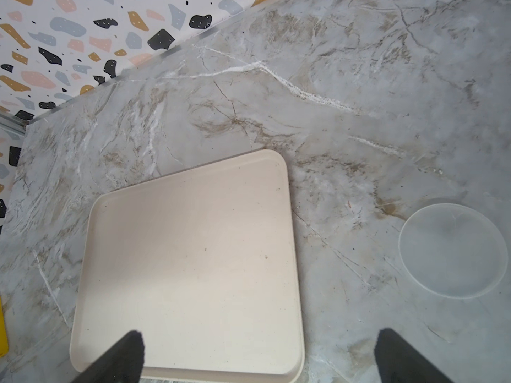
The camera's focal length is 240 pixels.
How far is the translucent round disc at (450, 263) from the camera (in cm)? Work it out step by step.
Real span ≈ 8.8 cm
Edge pixels: (444, 297), (461, 205)
Span in the image = √((461 - 444)² + (297 - 205)²) = 94 px
Depth = focal length · real span / span in the image = 240 · 8.8 / 94 = 22.5 cm
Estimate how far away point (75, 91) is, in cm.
61.3
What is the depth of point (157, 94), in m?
0.47
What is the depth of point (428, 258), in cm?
23.8
